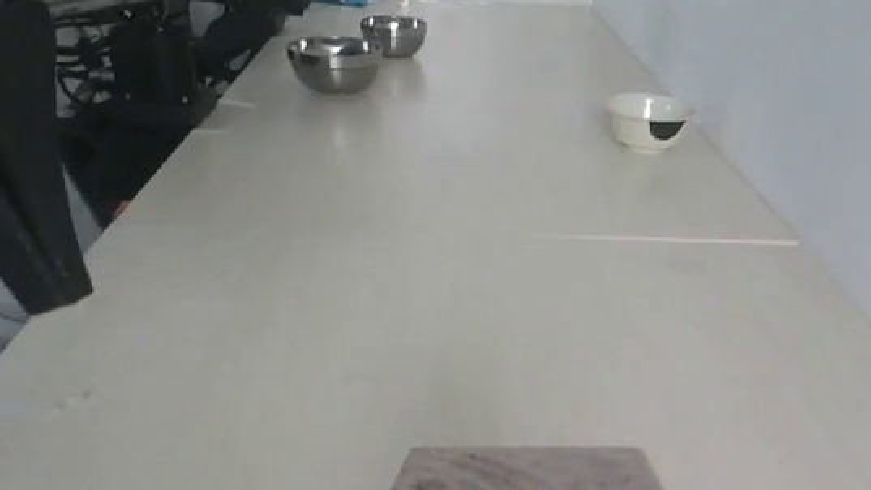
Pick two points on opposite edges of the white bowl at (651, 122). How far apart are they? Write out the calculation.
Actual span ≈ 9.9 cm
Edge pixels: (612, 120), (685, 126)
Span in the image = √((685 − 612)² + (126 − 120)²) = 73 px
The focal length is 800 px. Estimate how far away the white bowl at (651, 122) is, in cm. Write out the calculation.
Depth = focal length × actual span / span in the image = 800 × 9.9 / 73 = 108.5 cm
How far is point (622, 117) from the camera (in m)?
1.088
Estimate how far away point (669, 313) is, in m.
0.714
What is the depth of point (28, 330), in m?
0.633
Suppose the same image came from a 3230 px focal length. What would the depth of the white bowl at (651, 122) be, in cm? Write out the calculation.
Depth = focal length × actual span / span in the image = 3230 × 9.9 / 73 = 438.0 cm
